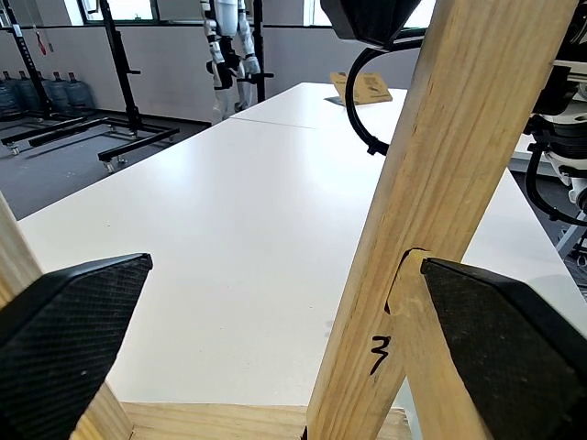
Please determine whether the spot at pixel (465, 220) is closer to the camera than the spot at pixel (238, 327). Yes.
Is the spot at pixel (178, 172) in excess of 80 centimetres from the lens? No.
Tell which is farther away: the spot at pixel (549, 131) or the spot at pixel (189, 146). spot at pixel (189, 146)
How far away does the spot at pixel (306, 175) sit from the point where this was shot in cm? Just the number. 52.0
